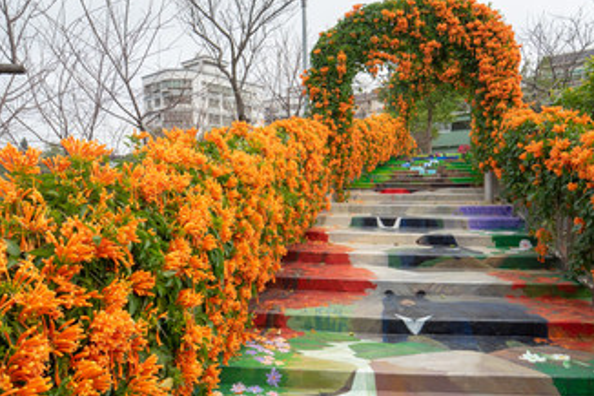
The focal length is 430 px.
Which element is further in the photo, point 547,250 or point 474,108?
point 474,108

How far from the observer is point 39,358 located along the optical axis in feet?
2.80

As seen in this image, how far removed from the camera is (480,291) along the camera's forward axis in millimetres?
3815

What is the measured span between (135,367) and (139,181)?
0.67 m

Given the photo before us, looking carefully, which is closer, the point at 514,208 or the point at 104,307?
the point at 104,307

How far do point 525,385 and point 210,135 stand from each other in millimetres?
2457

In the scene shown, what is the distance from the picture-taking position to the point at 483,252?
15.2 feet

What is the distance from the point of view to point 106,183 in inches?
58.8

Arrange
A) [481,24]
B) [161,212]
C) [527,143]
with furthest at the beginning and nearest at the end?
[481,24], [527,143], [161,212]

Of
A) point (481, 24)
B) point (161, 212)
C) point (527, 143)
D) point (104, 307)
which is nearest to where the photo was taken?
point (104, 307)

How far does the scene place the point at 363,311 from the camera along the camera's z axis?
3.45 meters

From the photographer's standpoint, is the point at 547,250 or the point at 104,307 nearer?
the point at 104,307

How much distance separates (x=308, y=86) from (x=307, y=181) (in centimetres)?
297

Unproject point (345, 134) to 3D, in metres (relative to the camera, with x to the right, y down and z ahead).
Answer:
(0.79, -1.04, 7.22)

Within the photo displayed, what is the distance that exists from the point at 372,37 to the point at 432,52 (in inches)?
42.8

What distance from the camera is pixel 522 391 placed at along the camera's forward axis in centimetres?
252

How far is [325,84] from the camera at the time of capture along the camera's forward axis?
7.33m

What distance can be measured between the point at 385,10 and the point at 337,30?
85 centimetres

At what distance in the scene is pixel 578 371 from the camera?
2.59 metres

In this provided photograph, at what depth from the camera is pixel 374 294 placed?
383cm

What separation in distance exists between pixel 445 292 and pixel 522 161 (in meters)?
1.79

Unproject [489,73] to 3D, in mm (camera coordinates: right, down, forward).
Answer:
(3110, -1989, 7152)

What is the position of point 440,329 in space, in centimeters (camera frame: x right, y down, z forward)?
(107, 99, 320)
